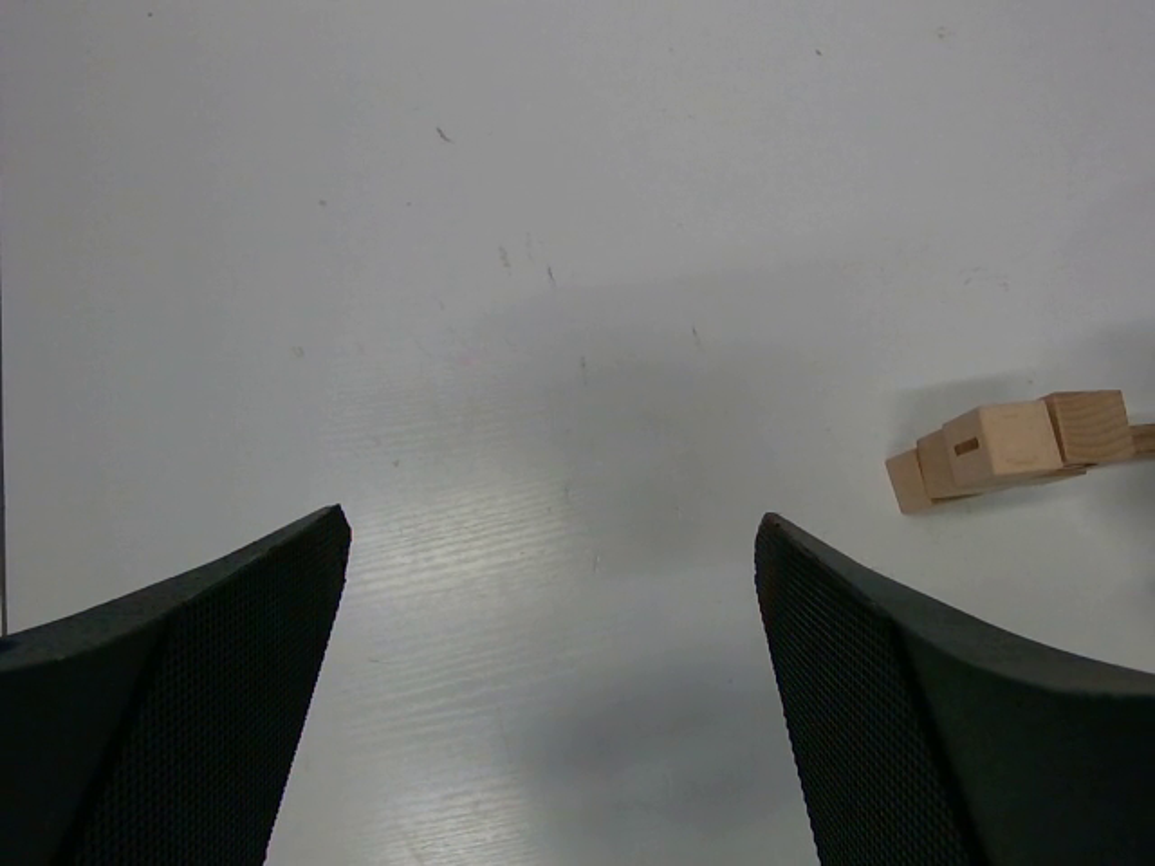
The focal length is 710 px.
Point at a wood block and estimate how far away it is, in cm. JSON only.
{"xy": [1089, 419], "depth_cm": 29.0}
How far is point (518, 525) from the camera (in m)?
0.361
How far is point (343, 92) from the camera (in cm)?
41.9
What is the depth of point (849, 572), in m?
0.107
